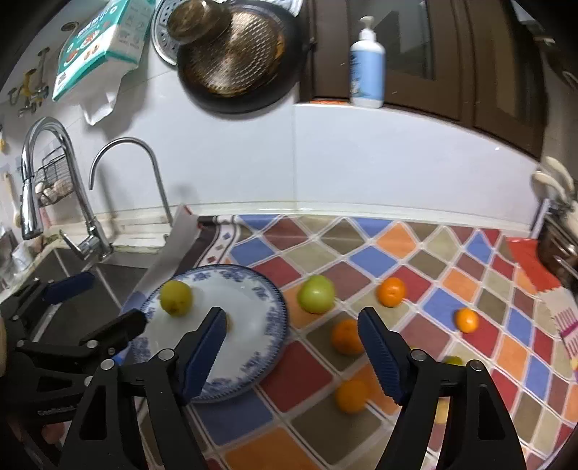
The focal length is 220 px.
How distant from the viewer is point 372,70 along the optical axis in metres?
0.268

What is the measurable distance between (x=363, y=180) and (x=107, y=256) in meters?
0.627

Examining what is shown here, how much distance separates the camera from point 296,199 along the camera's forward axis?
1.393 feet

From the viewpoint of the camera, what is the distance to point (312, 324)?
0.270m

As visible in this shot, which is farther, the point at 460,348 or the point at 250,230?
the point at 250,230

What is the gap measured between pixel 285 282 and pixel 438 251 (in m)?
0.312

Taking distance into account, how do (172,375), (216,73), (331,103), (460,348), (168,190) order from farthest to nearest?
(168,190), (331,103), (216,73), (460,348), (172,375)

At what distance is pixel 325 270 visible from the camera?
0.352m

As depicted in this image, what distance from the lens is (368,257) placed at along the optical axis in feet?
1.234

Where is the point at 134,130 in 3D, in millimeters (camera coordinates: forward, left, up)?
(340, 341, 257)

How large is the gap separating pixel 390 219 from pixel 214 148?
0.363 m

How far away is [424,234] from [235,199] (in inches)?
15.29

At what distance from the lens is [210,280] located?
0.328 meters

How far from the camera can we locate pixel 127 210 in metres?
0.462

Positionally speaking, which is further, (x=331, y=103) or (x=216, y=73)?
(x=331, y=103)

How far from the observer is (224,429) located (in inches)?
6.29

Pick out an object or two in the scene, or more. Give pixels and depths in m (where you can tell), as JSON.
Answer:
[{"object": "small green fruit", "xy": [453, 360]}, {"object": "yellow-green fruit", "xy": [176, 298], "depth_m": 0.255}, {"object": "blue-and-white plate", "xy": [267, 300], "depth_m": 0.291}, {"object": "green apple", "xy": [316, 294], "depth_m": 0.263}]

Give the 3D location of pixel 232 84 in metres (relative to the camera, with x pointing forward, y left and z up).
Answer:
(0.266, 0.093, 0.254)
